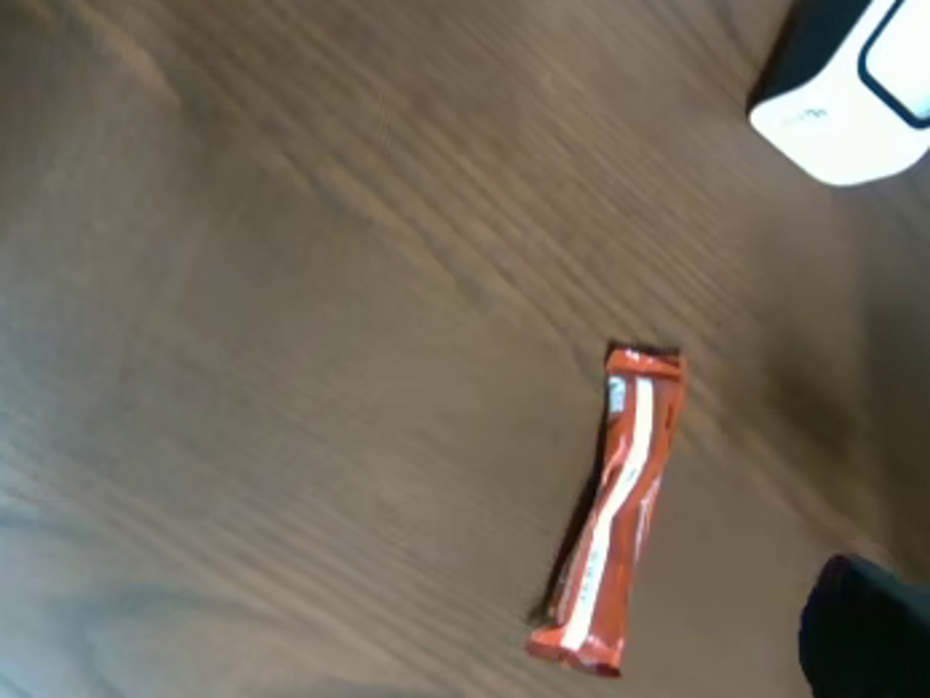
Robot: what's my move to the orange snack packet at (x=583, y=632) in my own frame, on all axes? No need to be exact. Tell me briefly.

4 inches to the right, 11 inches down and 10 inches forward in the hand's frame.

